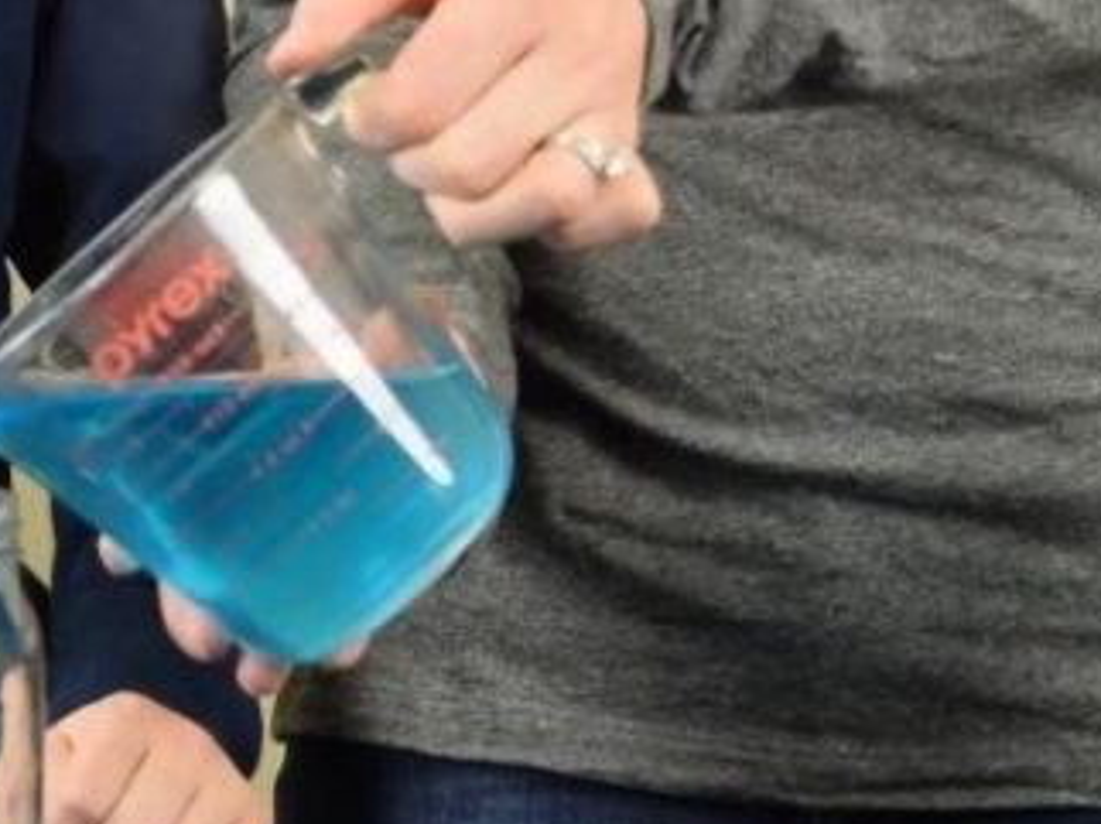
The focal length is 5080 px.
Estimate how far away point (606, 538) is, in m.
1.669
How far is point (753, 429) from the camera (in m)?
1.646
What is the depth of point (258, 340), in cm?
125.9
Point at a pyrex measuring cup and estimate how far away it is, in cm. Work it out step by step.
Pixel: (251, 391)
Endpoints: (100, 241), (429, 582)
Span in the image = √((429 - 100)² + (582 - 241)²) = 474 px
Physical span ≈ 11.8 cm
Distance from the camera = focal length × physical span / span in the image = 5080 × 11.8 / 474 = 126.5 cm
